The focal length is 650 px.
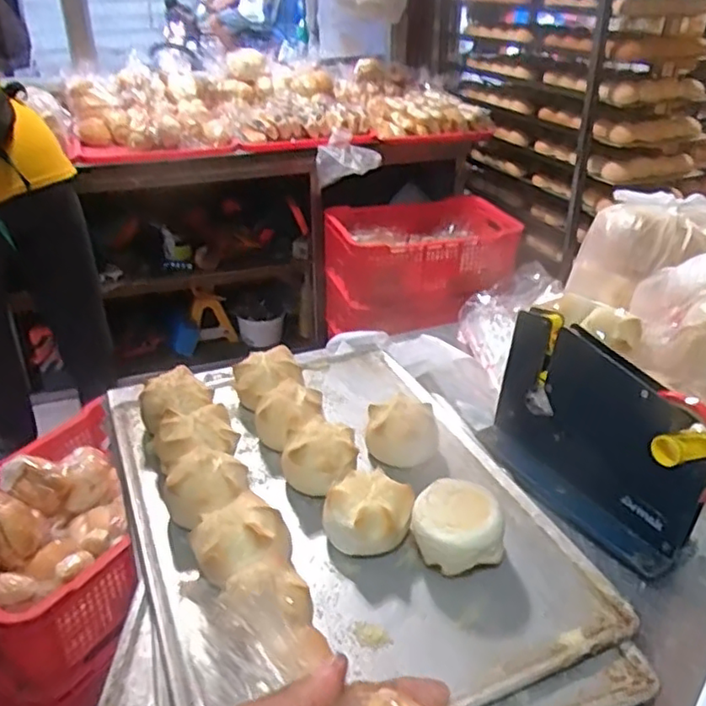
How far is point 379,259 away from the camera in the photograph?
1717mm

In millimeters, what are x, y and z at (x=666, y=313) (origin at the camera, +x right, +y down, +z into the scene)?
(318, -40, 659)

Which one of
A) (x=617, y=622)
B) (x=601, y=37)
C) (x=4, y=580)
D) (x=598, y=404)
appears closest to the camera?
(x=617, y=622)

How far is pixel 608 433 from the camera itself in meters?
0.572

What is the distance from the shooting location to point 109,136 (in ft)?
5.655

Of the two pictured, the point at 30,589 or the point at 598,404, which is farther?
the point at 30,589

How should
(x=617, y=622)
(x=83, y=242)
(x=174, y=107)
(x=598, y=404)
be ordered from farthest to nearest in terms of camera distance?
(x=174, y=107) > (x=83, y=242) > (x=598, y=404) > (x=617, y=622)

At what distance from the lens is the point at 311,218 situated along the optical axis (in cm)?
194.9

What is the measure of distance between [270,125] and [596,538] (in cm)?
147.0

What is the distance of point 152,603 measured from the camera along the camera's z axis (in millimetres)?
507

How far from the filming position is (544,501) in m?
0.611

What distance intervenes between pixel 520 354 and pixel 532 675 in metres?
0.293

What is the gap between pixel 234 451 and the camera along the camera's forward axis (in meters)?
0.637

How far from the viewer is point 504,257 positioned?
1790 millimetres

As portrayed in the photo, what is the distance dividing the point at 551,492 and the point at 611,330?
6.64 inches

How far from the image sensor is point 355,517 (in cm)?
52.7

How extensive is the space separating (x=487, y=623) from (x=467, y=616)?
1.5 centimetres

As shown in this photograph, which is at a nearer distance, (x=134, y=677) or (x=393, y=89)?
(x=134, y=677)

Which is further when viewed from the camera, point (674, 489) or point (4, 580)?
point (4, 580)

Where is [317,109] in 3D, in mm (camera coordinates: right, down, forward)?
(-100, -683, 1836)

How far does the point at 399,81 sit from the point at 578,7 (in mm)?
595

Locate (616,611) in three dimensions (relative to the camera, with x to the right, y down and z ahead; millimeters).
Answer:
(200, 196, 494)

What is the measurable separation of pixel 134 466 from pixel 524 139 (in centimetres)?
171.1
